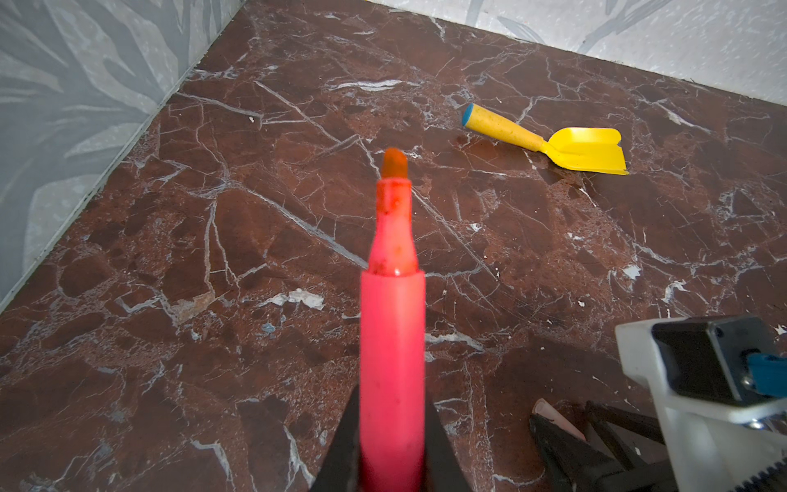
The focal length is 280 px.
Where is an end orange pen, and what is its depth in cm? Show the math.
Location: (392, 281)
Edges: (360, 320), (425, 320)
Span in pixels = 425 − 360 = 65 px
Actual span ≈ 1.4 cm
Distance from the camera = focal length × actual span ÷ span in pixels = 280 × 1.4 ÷ 65 = 6.0 cm
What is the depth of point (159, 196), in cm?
27.0
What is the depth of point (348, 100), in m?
0.354
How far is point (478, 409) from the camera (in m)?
0.224
